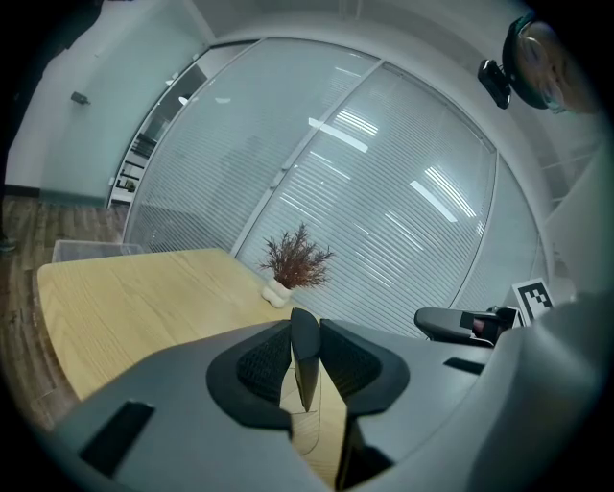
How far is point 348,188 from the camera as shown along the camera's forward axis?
1.961 ft

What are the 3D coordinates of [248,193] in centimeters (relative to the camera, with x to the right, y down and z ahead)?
(-26.7, -24.9, 62.8)

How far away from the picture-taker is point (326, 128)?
1.925ft

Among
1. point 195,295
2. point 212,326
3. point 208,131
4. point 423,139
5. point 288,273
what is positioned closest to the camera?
point 212,326

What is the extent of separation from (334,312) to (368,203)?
20.35 inches

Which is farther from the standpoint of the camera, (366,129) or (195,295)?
(366,129)

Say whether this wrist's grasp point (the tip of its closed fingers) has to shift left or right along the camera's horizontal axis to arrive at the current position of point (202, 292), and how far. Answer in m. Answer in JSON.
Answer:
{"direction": "left", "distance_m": 0.266}

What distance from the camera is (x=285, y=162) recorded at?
23.49 inches

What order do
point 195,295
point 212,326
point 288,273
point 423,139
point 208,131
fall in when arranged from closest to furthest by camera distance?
point 212,326, point 195,295, point 288,273, point 423,139, point 208,131

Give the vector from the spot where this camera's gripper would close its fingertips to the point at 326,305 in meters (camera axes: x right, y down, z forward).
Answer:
(0.085, 0.210, 0.516)

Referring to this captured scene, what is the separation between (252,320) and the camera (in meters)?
0.342

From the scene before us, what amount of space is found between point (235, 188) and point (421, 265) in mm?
967

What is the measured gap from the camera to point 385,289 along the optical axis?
23.72 inches

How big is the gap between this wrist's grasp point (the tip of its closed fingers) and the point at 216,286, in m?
0.371

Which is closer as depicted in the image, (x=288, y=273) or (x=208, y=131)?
(x=288, y=273)

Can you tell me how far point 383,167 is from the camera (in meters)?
0.577

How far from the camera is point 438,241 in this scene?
0.566 m

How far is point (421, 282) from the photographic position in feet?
1.918

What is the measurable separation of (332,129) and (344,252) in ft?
1.961

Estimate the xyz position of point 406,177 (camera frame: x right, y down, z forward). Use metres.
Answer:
(0.474, -0.330, 0.568)

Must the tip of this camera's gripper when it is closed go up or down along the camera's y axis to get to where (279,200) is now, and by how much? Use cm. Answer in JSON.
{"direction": "up", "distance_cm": 26.2}

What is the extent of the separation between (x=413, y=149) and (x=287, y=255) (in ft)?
2.647

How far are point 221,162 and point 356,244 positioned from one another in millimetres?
792

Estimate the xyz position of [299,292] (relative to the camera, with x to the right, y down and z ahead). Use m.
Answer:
(-0.029, 0.206, 0.633)

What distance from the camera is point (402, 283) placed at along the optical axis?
594 mm

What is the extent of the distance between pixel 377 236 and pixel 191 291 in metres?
0.681

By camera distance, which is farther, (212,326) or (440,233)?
(440,233)
